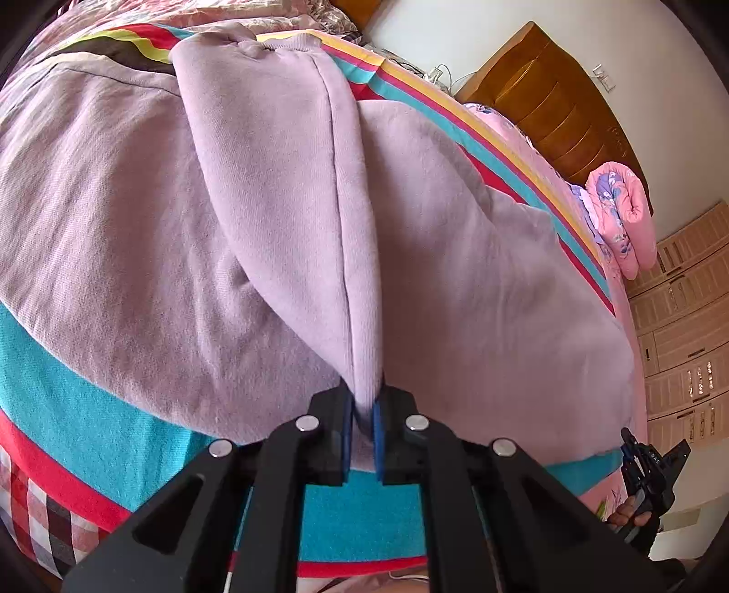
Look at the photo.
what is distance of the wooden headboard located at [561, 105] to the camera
91.4 cm

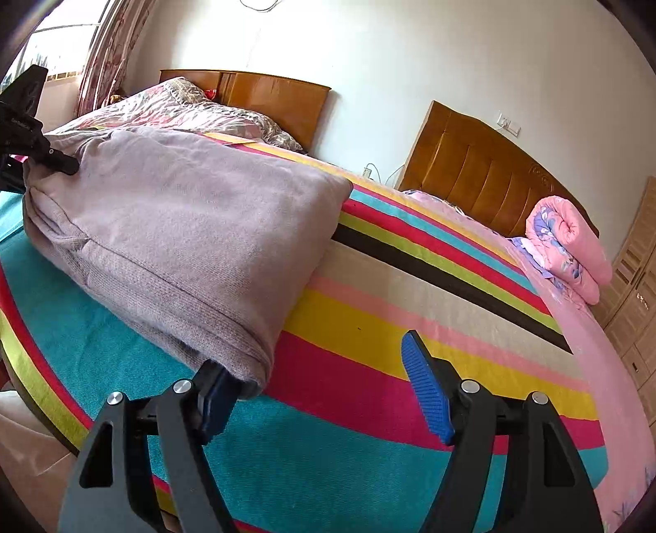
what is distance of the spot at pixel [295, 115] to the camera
142.7 cm

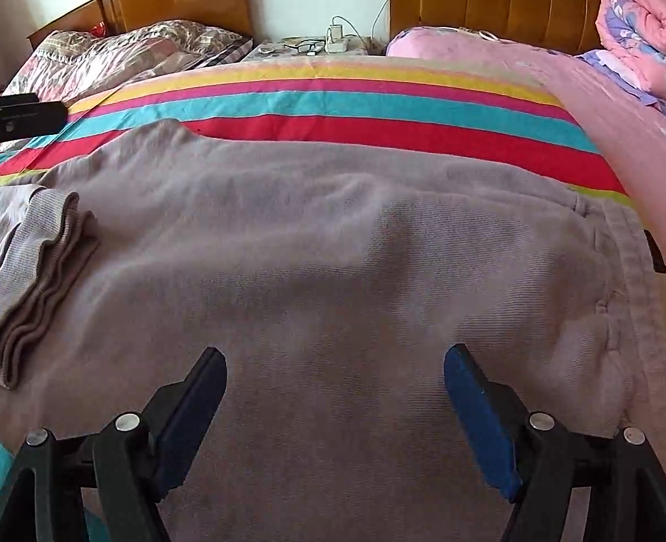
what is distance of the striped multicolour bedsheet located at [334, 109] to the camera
31.0 cm

